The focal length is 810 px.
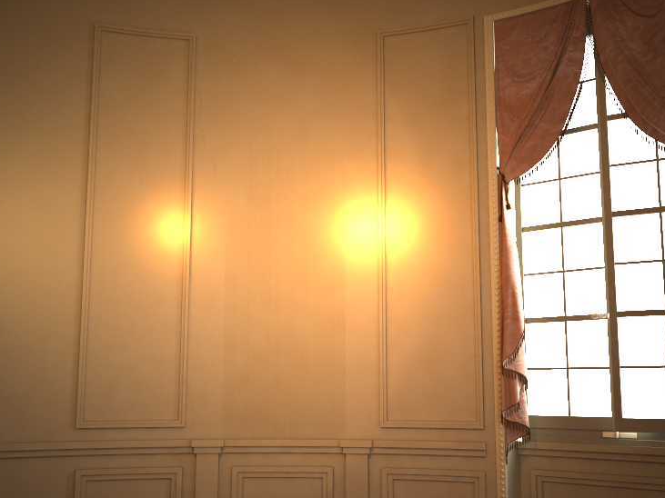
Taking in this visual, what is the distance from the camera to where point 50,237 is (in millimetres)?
5427

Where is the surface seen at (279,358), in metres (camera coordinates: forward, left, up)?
(5.58, 0.37, -0.76)

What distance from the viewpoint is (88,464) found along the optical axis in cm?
528

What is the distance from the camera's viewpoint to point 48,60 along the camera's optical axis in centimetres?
560

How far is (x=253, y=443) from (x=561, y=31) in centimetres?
342

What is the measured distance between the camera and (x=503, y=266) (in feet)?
16.8

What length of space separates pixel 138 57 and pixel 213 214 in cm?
125

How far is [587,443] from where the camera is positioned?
16.3 ft

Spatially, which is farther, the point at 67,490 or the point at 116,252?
the point at 116,252

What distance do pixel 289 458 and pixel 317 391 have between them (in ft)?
1.60

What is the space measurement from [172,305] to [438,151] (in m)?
2.13

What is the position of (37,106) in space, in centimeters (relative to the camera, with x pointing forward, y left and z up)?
(552, 200, 97)

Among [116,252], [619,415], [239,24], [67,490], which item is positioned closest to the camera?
[619,415]

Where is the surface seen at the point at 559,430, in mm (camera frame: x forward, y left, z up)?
(5122, -1450, -1162)

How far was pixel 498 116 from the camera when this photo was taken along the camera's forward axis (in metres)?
5.43

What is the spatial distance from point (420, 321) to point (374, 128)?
1415 mm

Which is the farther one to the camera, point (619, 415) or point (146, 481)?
point (146, 481)

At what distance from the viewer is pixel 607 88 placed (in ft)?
16.5

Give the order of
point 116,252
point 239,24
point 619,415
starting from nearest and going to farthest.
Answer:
point 619,415, point 116,252, point 239,24

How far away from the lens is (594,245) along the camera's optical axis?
5.15 m

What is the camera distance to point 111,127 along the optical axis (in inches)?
224

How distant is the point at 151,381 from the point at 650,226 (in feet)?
11.1

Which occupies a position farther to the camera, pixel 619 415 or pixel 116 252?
pixel 116 252
